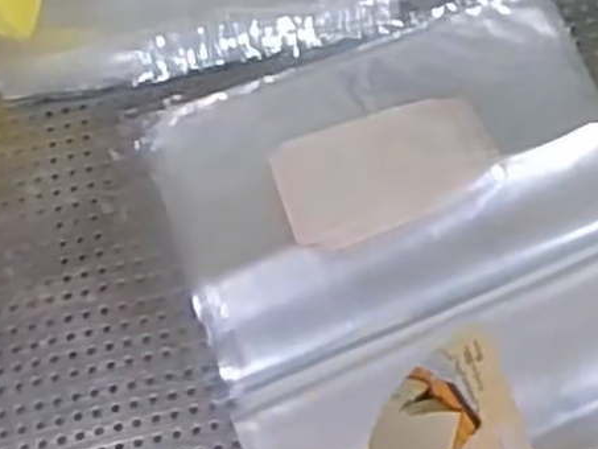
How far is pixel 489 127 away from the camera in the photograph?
0.688 m

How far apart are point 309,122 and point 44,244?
8.29 inches

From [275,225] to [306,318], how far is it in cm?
7.0

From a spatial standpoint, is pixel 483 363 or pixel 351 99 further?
pixel 351 99

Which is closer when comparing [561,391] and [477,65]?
[561,391]

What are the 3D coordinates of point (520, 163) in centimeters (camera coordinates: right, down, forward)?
(15.2, -4.2, 67.5)

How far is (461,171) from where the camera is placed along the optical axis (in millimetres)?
680

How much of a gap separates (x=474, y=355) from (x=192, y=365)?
283 millimetres

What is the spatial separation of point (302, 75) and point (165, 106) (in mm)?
105

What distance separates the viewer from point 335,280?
66.8 cm

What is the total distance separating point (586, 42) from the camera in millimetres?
735

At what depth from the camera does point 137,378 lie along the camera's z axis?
682mm

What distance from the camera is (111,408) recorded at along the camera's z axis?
0.675 metres

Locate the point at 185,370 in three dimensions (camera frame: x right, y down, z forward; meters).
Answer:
(-0.076, 0.099, 0.676)

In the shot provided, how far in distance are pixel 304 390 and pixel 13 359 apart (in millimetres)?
207

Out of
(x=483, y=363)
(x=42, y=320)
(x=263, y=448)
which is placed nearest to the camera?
(x=483, y=363)

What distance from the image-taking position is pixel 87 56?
78.0cm

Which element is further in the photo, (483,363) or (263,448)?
(263,448)

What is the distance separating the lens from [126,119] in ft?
2.544

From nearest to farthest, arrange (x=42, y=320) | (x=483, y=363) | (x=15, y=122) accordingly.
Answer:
1. (x=483, y=363)
2. (x=42, y=320)
3. (x=15, y=122)

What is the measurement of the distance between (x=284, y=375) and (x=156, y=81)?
26.6 centimetres

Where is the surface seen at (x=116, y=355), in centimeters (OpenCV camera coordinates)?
(-12.5, 9.1, 69.3)

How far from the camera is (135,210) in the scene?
710mm
